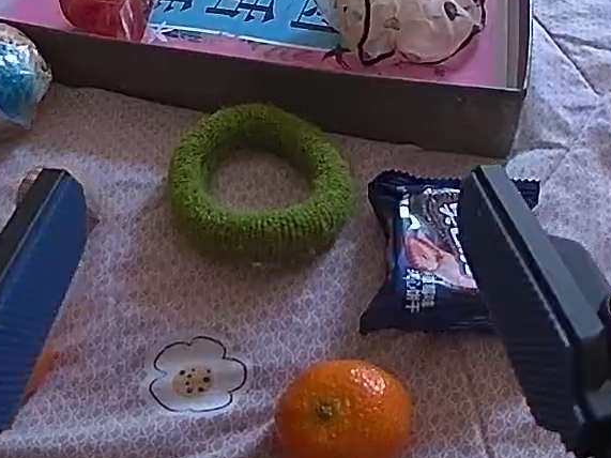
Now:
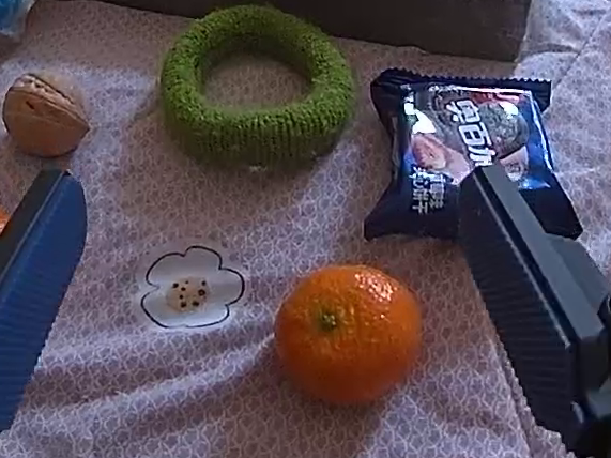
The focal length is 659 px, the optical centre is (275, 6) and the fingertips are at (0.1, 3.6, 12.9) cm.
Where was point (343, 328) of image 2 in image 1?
[339, 418]
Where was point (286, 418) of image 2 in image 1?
out of view
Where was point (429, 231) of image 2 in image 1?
[421, 327]
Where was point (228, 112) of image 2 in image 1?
[233, 212]
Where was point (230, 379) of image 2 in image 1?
out of view
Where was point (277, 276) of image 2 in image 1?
[278, 366]
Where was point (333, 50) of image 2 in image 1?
[332, 151]
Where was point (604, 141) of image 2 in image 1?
[588, 238]
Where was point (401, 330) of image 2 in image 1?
[392, 420]
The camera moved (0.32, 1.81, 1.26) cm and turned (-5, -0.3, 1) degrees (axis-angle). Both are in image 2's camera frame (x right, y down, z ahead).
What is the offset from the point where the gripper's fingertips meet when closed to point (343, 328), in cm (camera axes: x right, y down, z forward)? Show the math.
Same point in image 1: (339, 418)
Lens distortion: too large to triangulate
Estimated depth ≈ 15.6 cm
Right of the camera ≈ 1.8 cm
Down from the camera ≈ 8.3 cm
Offset = (right, down, depth) − fingertips = (1.8, 8.3, 15.6) − (0.1, 3.6, 12.9) = (1.7, 4.7, 2.7) cm
Between the fingers? no
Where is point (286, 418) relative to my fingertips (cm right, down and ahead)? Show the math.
Same point in image 1: out of view, so can't triangulate
Estimated depth ≈ 15.9 cm
Right of the camera ≈ 0.3 cm
Down from the camera ≈ 11.6 cm
Offset = (right, down, depth) − fingertips = (0.3, 11.6, 15.9) − (0.1, 3.6, 12.9) = (0.2, 8.0, 3.0) cm
Between the fingers? no
